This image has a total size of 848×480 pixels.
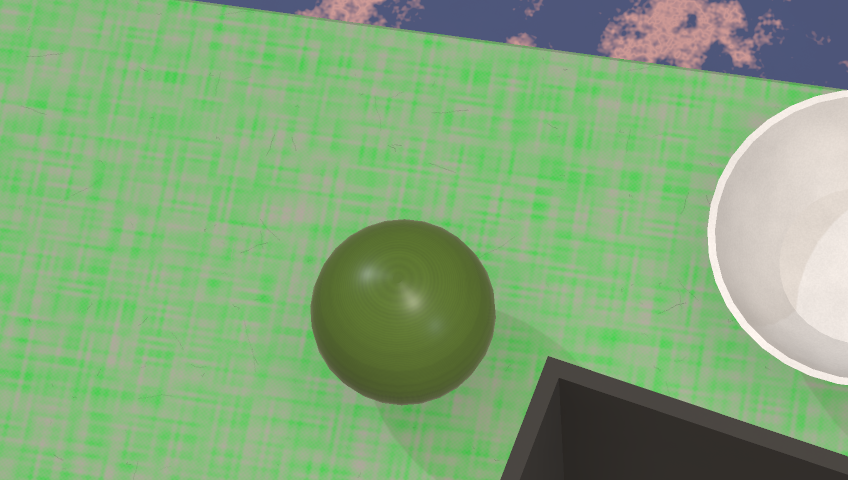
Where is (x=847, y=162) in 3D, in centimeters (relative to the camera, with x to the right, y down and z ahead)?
(17.1, -3.1, 149.8)

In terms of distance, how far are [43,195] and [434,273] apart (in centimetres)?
19.0

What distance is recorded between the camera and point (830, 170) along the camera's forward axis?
58.98 inches

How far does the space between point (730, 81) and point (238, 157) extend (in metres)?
0.20

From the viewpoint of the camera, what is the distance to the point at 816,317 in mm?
1481

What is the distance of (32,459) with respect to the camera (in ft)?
4.85

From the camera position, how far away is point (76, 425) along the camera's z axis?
1.48 meters

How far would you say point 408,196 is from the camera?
1.51m

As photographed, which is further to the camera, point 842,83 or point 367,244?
point 842,83

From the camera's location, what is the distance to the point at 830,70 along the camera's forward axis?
2.24 m

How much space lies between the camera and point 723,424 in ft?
4.24

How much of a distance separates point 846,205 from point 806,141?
0.103ft

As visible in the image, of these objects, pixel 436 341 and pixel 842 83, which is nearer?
pixel 436 341

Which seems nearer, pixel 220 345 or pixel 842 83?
pixel 220 345

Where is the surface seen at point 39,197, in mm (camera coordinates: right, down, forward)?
(-158, -17, 1522)

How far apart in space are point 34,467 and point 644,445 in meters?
0.28

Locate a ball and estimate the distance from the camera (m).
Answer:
(403,312), 1.419 m

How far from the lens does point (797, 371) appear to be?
4.845 ft
